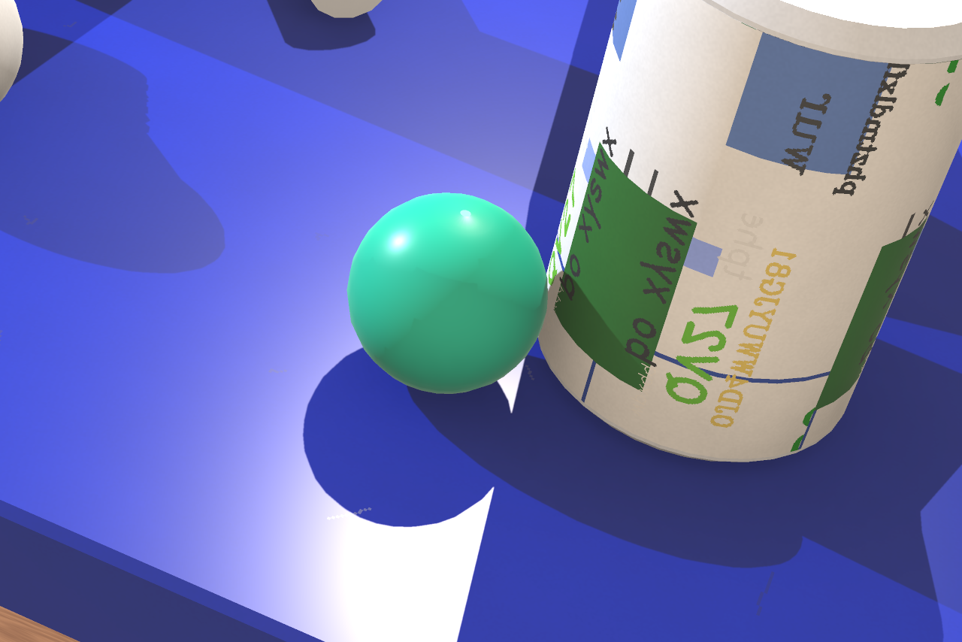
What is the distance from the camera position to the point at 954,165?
1.640 feet

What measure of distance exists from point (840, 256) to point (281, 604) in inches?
5.00

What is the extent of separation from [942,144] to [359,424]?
131mm

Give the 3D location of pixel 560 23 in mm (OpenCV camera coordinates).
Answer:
(23, -87, 520)

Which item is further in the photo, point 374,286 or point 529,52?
point 529,52

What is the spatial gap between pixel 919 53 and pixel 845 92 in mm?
15

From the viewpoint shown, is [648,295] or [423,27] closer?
[648,295]

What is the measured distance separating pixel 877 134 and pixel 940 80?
0.015m

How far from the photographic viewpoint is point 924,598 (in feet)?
1.200

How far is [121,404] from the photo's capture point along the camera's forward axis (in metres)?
0.366

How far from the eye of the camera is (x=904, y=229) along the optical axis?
35.3cm

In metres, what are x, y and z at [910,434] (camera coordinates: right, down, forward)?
(0.098, 0.026, 0.405)

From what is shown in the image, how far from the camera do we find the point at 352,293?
0.371 m

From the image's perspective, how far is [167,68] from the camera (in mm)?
464

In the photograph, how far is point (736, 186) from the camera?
1.107 feet

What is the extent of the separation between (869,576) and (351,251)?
14.1cm

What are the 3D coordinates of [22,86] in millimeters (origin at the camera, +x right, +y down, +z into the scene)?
(-115, -59, 445)

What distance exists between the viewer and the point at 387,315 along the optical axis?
362mm

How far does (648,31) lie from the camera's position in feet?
1.108

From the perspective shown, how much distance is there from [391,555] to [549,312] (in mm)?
73

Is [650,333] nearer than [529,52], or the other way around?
[650,333]
